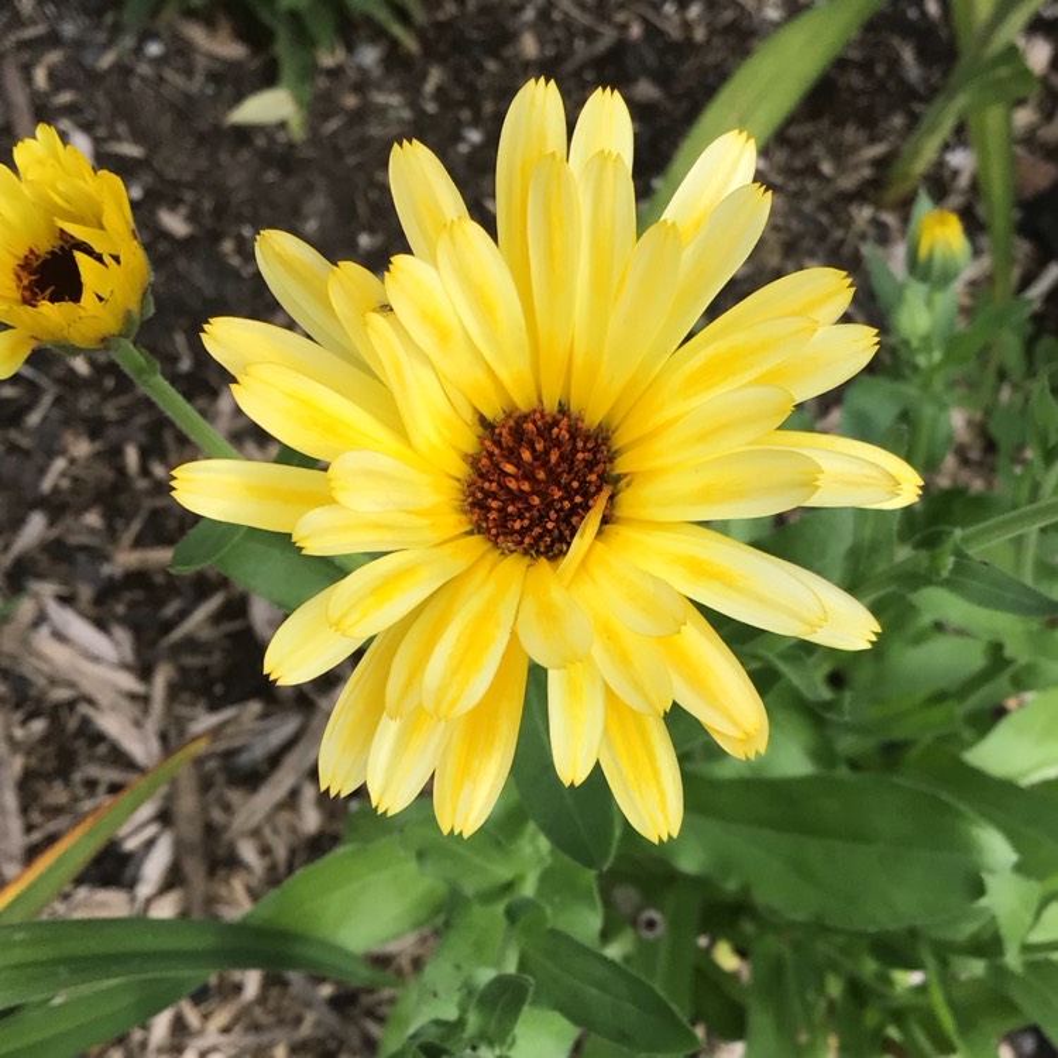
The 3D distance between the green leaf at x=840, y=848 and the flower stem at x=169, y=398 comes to nine centimetres.
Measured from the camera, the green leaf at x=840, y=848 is eighteen centimetres away.
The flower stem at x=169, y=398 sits fifteen centimetres from the camera.
